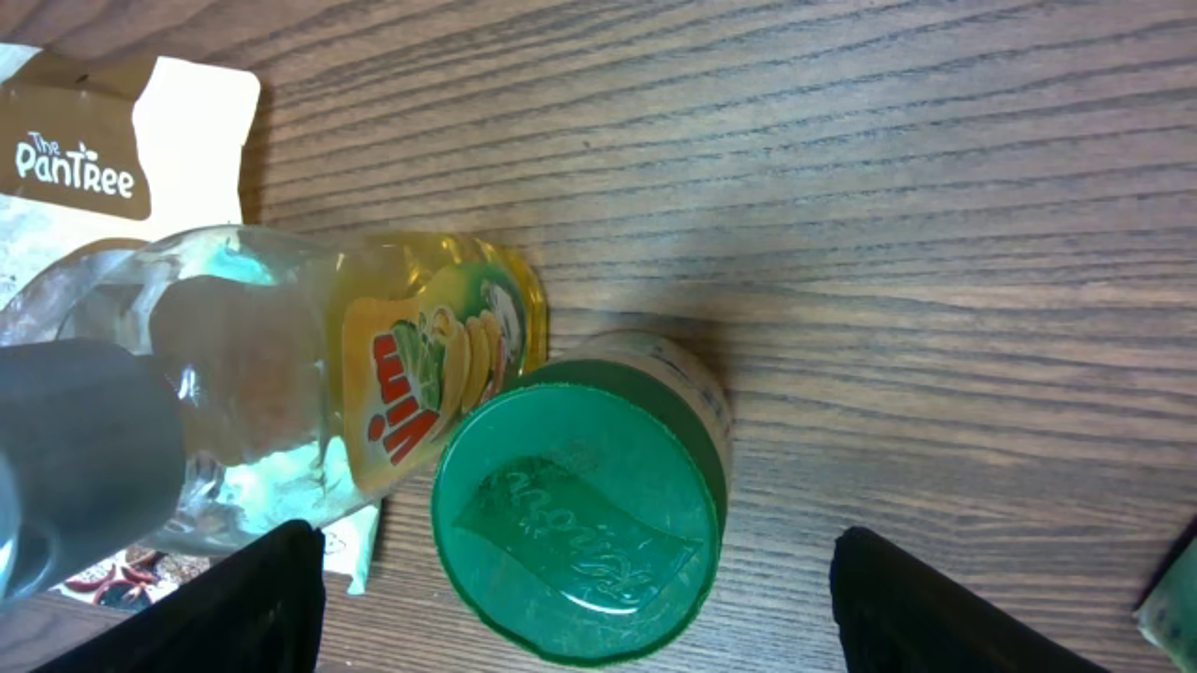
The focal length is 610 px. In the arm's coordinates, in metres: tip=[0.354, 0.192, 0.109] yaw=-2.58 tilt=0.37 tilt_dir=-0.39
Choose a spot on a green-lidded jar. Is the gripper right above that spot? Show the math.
Green-lidded jar: at (580, 492)
Where the gripper would land: (627, 479)
Error right in the picture ≈ -0.011 m
Error up in the picture ≈ -0.004 m
Picture right, in the arm's axes = (cos(yaw), sin(yaw)) = (cos(-2.58), sin(-2.58)) = (-0.846, -0.533)
Picture up, in the arm's axes = (-sin(yaw), cos(yaw)) = (0.533, -0.846)
Move = error right × picture right + error up × picture up = -0.011 × (-0.846, -0.533) + (-0.004) × (0.533, -0.846) = (0.007, 0.009) m
Goal = tip + move = (0.354, 0.192) + (0.007, 0.009) = (0.361, 0.201) m
Length of the move = √(0.007² + 0.009²) = 0.011 m
Lined up (within 0.02 m)? 0.011 < 0.02, so yes
